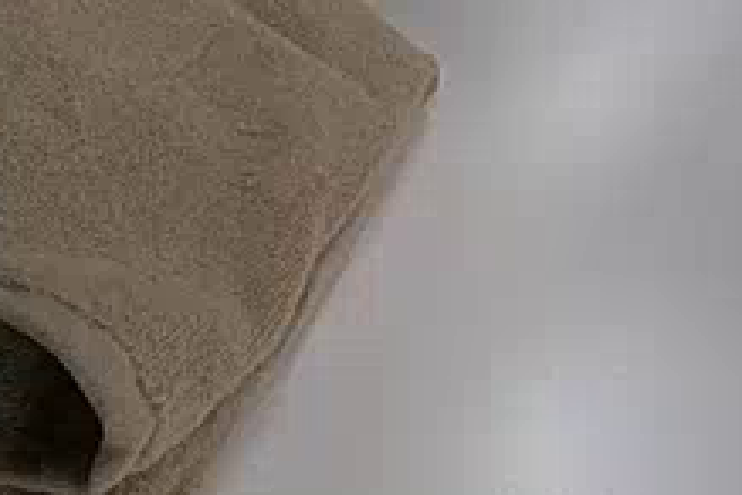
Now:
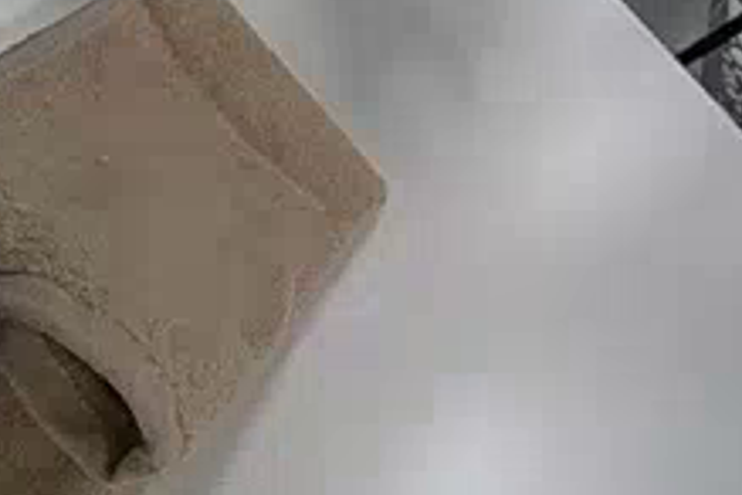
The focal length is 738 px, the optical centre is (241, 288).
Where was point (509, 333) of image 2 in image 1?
[622, 206]
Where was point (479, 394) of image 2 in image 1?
[607, 275]
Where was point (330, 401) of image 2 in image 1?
[445, 301]
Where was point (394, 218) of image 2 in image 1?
[465, 98]
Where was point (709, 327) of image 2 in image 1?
out of view
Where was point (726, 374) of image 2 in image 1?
out of view
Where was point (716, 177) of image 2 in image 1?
out of view
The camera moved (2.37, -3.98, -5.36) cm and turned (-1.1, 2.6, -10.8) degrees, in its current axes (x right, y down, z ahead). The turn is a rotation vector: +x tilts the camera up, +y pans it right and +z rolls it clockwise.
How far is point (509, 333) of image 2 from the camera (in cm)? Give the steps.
In image 1: (622, 206)
Lens distortion: small
With the camera's turn undone = (622, 206) rotated by (1.1, -2.6, 10.8) degrees = (591, 262)
Shift in x = 591 - 509 = 82 px
Pixels from centre = 591 - 241 = 350 px
Depth = (focal length · move right - pixels from centre · move ahead) / shift = (738 · 2.37 - 350 · (-5.36)) / 82 = (1749.06 - (-1876)) / 82 = 3625.06 / 82 = 44.2 cm
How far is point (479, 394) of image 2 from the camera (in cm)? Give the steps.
In image 1: (607, 275)
Lens distortion: small
With the camera's turn undone = (607, 275) rotated by (1.1, -2.6, 10.8) degrees = (564, 326)
Shift in x = 564 - 479 = 85 px
Pixels from centre = 564 - 241 = 323 px
Depth = (focal length · move right - pixels from centre · move ahead) / shift = (738 · 2.37 - 323 · (-5.36)) / 85 = (1749.06 - (-1731.28)) / 85 = 3480.34 / 85 = 40.9 cm
